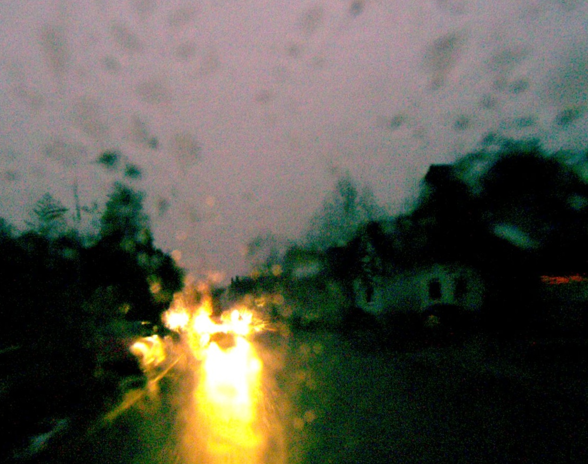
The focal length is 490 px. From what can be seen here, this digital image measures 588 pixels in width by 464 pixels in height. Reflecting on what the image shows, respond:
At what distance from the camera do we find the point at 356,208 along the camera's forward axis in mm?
33367

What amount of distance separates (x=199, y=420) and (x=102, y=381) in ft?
8.57

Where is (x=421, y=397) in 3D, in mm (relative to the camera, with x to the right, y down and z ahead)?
(2494, 3236, 9494)

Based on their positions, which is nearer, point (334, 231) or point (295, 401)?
point (295, 401)

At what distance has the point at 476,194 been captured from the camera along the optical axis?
22736 mm

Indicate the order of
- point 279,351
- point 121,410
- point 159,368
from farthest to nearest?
point 279,351 → point 159,368 → point 121,410

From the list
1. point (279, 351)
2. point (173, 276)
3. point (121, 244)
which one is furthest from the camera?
point (173, 276)

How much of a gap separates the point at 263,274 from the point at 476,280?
49865mm

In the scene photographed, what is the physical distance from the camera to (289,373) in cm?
1359

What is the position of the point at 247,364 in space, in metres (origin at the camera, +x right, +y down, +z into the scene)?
(-1.58, 4.43, 15.84)

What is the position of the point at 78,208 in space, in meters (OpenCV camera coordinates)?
(-9.09, -1.02, 19.96)

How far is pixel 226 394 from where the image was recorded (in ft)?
32.4

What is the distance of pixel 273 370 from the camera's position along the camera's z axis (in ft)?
47.3

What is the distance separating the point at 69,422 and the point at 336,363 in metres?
10.6

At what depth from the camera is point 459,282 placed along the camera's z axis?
32420mm

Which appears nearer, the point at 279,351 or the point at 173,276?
the point at 279,351

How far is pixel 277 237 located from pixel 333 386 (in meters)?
55.6

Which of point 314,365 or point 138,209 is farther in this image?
point 138,209

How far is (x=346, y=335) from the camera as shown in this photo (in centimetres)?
3216

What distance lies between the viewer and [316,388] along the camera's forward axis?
34.9 ft

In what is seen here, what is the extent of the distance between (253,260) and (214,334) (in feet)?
131

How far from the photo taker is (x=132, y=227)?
42739 millimetres

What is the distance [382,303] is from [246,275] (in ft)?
114
